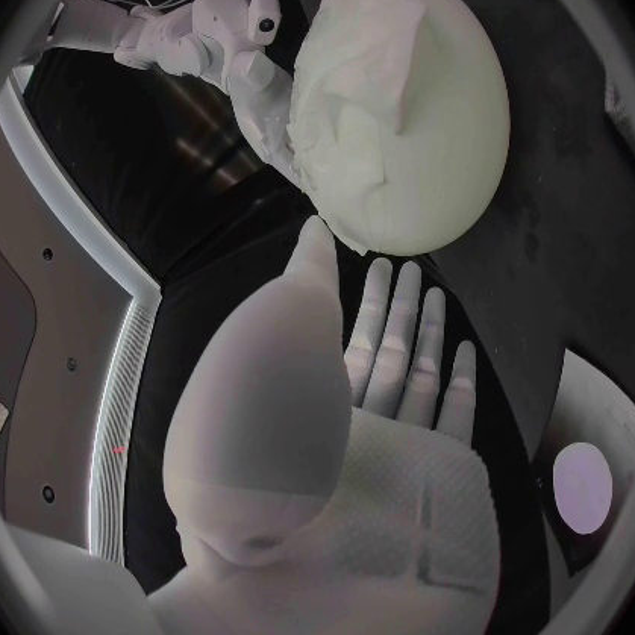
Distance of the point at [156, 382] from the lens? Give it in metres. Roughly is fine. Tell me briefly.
In camera coordinates, the point at [156, 382] has a depth of 0.86 m.
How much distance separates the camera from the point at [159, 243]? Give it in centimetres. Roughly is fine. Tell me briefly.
The point at [159, 243] has a depth from the camera of 96 cm.
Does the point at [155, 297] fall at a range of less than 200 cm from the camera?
yes
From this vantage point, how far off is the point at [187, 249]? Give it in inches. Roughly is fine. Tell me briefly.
From where the picture was taken, the point at [187, 249] is about 41 in away.
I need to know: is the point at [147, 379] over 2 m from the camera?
no
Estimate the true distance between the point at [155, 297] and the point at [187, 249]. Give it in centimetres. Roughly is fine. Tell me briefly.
As the crow flies, the point at [155, 297] to the point at [187, 249] is 36 cm.
